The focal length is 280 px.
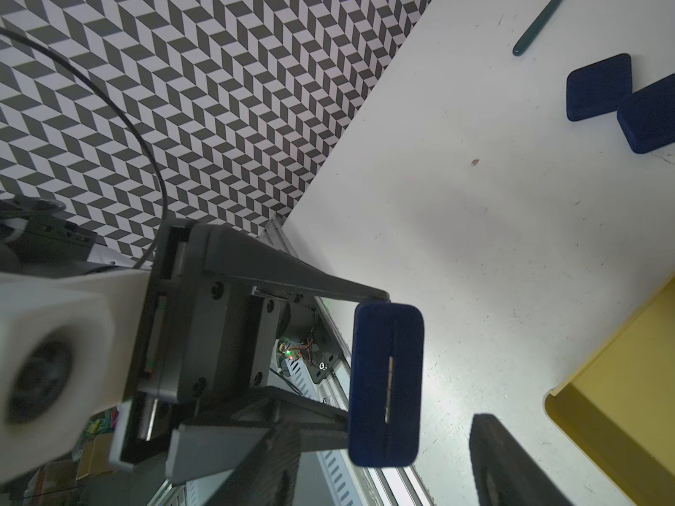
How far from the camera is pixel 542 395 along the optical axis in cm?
25.8

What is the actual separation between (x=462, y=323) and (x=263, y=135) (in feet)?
1.608

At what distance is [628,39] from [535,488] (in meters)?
0.470

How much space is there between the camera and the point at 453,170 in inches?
15.89

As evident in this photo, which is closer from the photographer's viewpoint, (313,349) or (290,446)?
(290,446)

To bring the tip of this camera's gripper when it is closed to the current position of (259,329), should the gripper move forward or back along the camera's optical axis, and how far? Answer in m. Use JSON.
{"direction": "forward", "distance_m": 0.074}

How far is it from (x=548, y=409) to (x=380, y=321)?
8.98 inches

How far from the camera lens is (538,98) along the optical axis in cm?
34.9

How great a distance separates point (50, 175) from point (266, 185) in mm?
328

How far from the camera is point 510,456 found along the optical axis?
6.4 cm

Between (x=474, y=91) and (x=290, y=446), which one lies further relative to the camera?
(x=474, y=91)

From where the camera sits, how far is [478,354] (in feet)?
1.016

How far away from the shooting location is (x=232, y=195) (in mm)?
624

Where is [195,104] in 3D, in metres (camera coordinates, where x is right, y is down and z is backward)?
(-0.236, -0.233, -0.516)

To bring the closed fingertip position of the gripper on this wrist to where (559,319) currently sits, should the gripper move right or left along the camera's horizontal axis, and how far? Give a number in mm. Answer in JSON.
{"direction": "right", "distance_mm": 214}

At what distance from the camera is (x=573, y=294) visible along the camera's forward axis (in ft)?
0.868

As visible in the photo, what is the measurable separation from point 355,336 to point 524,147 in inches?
14.49

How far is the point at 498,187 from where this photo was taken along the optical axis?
0.351m

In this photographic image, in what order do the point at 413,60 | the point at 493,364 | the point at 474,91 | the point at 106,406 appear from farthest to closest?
the point at 413,60
the point at 474,91
the point at 493,364
the point at 106,406

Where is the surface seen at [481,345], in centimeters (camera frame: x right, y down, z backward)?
(16.9, 10.1, -31.1)

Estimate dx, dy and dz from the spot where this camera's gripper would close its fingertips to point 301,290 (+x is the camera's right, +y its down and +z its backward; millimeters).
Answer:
(-32, -37, -50)

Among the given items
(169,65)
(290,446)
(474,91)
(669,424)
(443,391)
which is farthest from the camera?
(169,65)

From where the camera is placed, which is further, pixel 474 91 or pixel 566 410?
pixel 474 91

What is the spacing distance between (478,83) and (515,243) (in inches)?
9.92

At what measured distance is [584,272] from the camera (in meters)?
0.264

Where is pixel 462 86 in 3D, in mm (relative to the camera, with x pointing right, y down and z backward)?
(199, -245, -438)

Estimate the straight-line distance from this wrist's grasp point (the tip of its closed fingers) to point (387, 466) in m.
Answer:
0.026
